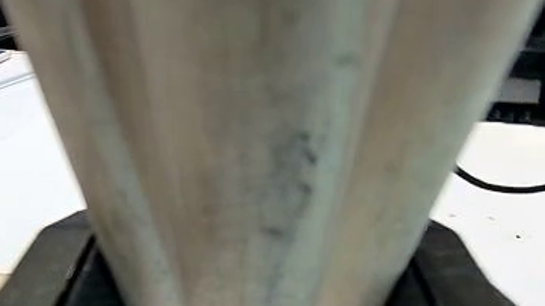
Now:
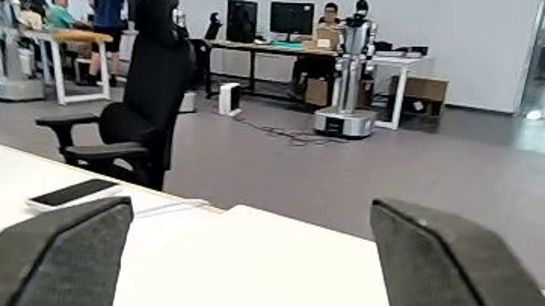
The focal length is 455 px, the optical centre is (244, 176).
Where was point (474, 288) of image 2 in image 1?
on the gripper
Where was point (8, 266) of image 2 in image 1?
on the gripper
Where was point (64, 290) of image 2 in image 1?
on the gripper
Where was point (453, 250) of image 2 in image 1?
on the gripper
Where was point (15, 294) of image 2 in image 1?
on the gripper
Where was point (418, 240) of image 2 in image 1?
on the gripper
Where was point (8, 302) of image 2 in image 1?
on the gripper
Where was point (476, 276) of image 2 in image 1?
on the gripper
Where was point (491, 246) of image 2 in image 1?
on the gripper
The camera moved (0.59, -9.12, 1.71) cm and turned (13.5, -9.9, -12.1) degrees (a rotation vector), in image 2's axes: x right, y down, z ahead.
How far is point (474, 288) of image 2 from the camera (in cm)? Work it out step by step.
Match in image 1: it moves with the camera, so can't triangulate
Depth ≈ 6.1 cm
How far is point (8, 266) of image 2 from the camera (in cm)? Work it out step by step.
Match in image 1: it moves with the camera, so can't triangulate
Depth ≈ 6.4 cm
